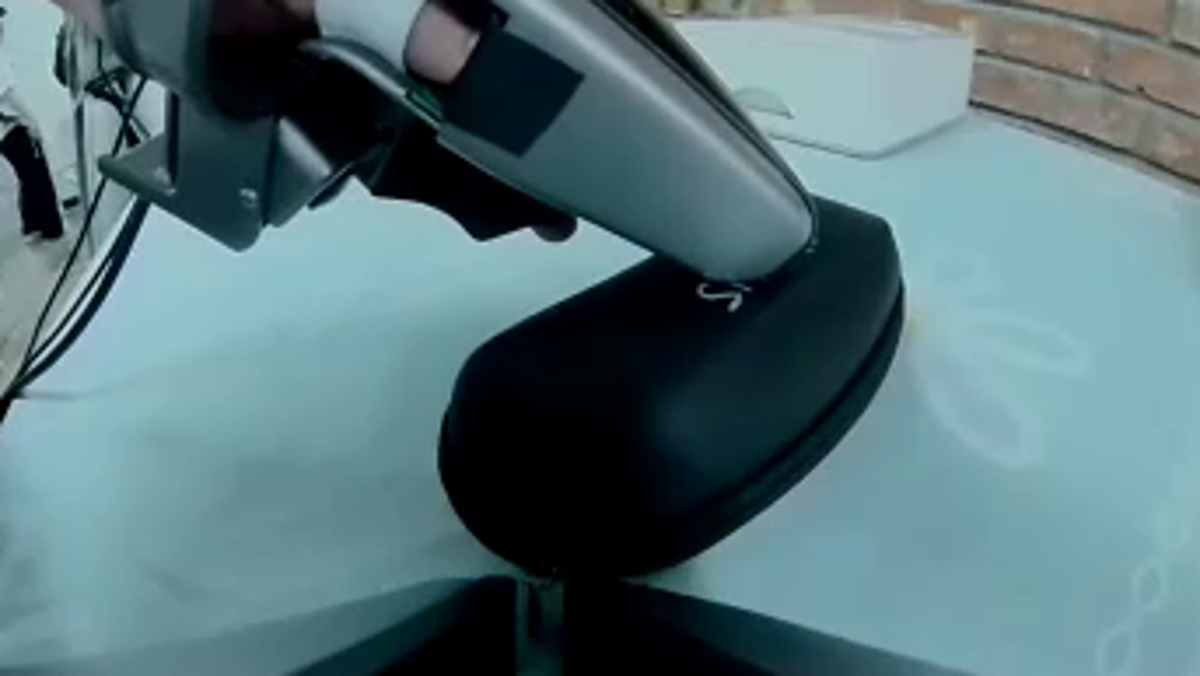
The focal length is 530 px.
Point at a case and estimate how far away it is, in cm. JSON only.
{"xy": [673, 383], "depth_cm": 9.9}
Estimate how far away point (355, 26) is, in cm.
9.1
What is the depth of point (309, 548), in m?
0.13
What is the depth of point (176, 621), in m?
0.11
